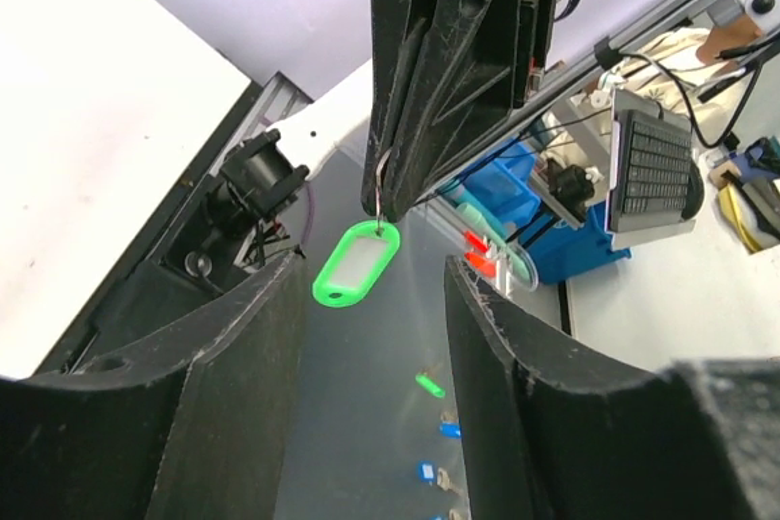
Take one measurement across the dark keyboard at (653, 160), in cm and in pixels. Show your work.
Real span ~ 14.3 cm
Edge pixels: (645, 227), (659, 118)
Span in the image = sqrt((659 - 645)**2 + (227 - 118)**2) = 110 px
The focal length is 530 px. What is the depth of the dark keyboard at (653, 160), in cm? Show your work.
Depth = focal length * real span / span in the image = 530 * 14.3 / 110 = 68.9 cm
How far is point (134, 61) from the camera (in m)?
0.658
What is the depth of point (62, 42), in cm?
59.9
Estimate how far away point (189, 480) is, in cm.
6.8
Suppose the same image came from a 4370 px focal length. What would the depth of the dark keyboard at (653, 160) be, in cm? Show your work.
Depth = focal length * real span / span in the image = 4370 * 14.3 / 110 = 568.1 cm
